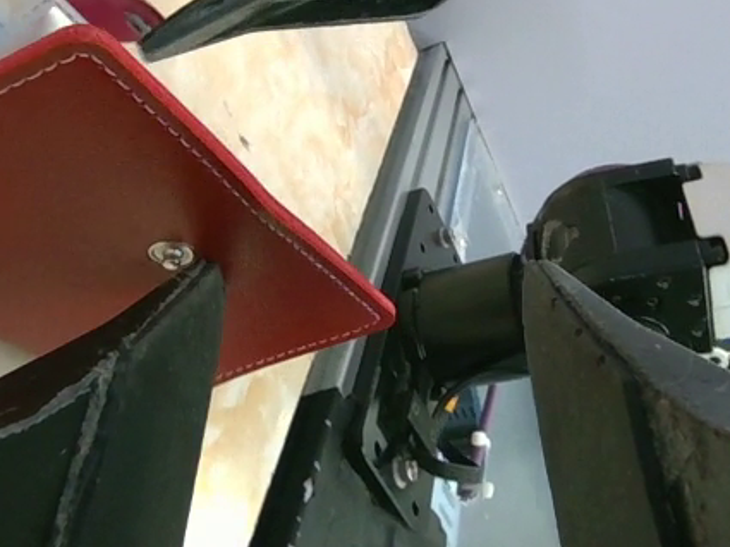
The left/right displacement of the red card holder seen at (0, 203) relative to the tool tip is 63 mm to the left.
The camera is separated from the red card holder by 126 mm.
